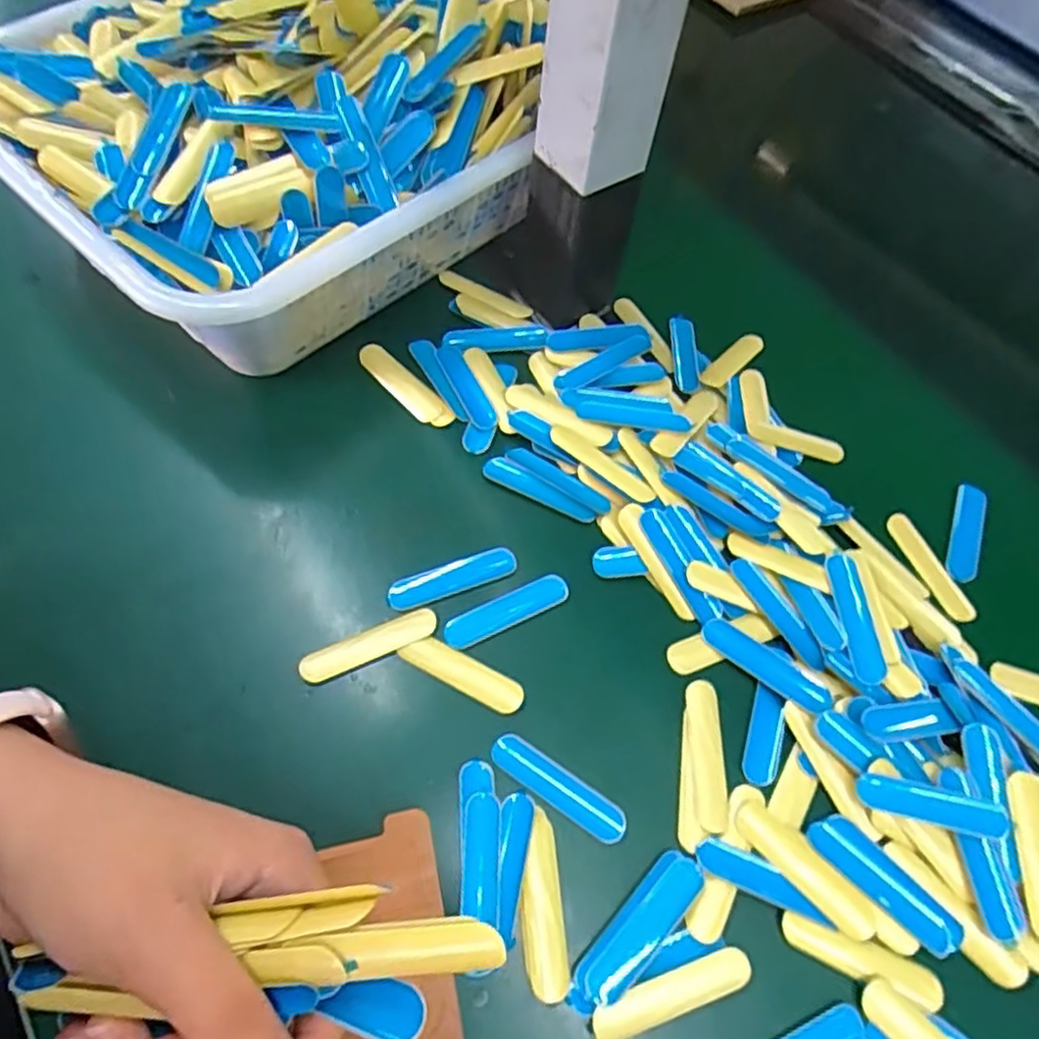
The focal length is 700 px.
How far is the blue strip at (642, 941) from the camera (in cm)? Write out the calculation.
Endpoints: (693, 859), (575, 1010)
Physical size ≈ 7.4 cm
Size in pixels = √((693 − 575)² + (1010 − 859)²) = 192 px
Distance from the camera = focal length × physical size ÷ size in pixels = 700 × 7.4 ÷ 192 = 27.0 cm
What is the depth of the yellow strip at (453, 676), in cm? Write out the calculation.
Endpoints: (409, 644), (521, 705)
Physical size ≈ 5.7 cm
Size in pixels = √((521 − 409)² + (705 − 644)²) = 128 px
Distance from the camera = focal length × physical size ÷ size in pixels = 700 × 5.7 ÷ 128 = 31.2 cm
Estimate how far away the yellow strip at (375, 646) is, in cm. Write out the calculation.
Endpoints: (299, 675), (437, 617)
Physical size ≈ 6.8 cm
Size in pixels = √((437 − 299)² + (675 − 617)²) = 150 px
Distance from the camera = focal length × physical size ÷ size in pixels = 700 × 6.8 ÷ 150 = 31.7 cm
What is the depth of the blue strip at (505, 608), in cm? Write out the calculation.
Endpoints: (444, 640), (567, 583)
Physical size ≈ 6.4 cm
Size in pixels = √((567 − 444)² + (640 − 583)²) = 136 px
Distance from the camera = focal length × physical size ÷ size in pixels = 700 × 6.4 ÷ 136 = 32.9 cm
